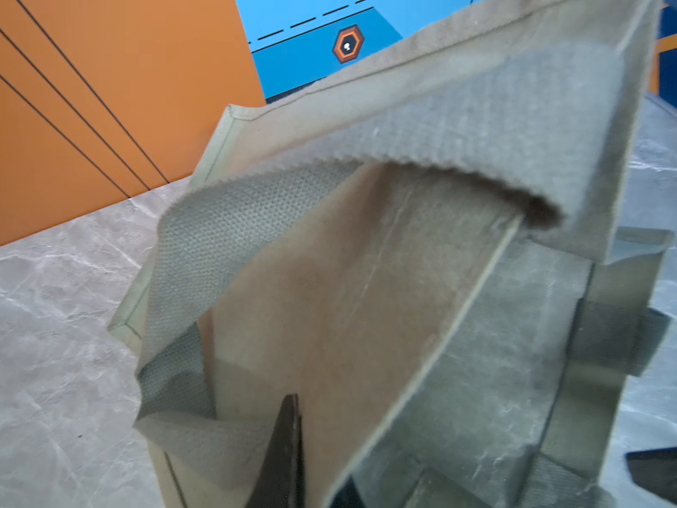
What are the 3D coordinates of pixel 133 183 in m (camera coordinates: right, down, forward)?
(-0.341, -0.111, 0.434)

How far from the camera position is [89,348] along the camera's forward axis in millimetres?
349

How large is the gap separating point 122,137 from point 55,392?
0.331m

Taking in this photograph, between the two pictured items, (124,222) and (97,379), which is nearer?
(97,379)

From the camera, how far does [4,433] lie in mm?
309

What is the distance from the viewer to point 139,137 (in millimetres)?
381

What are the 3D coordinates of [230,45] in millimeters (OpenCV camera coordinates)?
(-138, -247, 341)

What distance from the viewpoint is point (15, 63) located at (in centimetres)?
26.5

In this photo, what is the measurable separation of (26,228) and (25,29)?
323 millimetres

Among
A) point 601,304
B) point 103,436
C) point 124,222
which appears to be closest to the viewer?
point 601,304

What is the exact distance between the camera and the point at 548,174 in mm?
60

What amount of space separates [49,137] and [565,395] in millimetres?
612

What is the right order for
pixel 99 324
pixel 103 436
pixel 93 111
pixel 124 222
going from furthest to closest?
1. pixel 124 222
2. pixel 99 324
3. pixel 93 111
4. pixel 103 436

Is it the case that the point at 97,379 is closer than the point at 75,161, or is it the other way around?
the point at 97,379

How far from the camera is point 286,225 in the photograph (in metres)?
0.086

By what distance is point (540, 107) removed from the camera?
62 millimetres

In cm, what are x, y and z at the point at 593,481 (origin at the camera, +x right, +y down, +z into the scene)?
(16.6, 14.0, 21.2)

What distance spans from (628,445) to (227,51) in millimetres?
569

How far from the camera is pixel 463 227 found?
63 mm

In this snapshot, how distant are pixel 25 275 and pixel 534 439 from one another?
0.675 meters

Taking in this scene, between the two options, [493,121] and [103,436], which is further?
[103,436]

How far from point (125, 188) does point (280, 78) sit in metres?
0.306

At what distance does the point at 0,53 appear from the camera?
255mm
